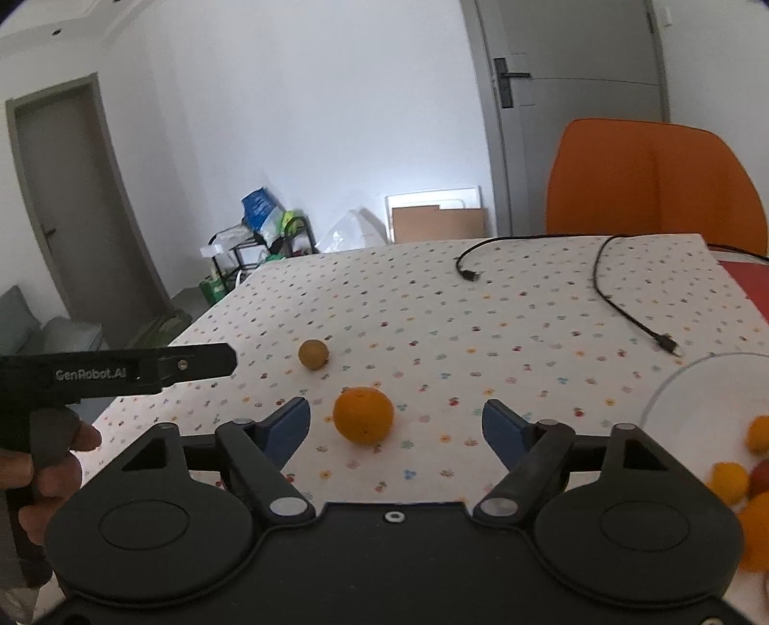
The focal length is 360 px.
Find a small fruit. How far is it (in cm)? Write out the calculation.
Pixel: (314, 355)
Edges: (313, 339), (313, 371)
Apparent size = 371 - 339 = 32 px
Real size ~ 2.7 cm
Depth = focal length * real size / apparent size = 360 * 2.7 / 32 = 30.4 cm
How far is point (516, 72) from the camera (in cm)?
116.8
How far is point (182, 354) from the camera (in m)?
0.165
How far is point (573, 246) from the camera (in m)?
0.404
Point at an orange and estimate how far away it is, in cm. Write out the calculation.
Pixel: (363, 414)
Edges: (332, 410), (393, 421)
Apparent size = sqrt((393 - 332)**2 + (421 - 410)**2) = 62 px
Real size ~ 3.9 cm
Depth = focal length * real size / apparent size = 360 * 3.9 / 62 = 22.6 cm
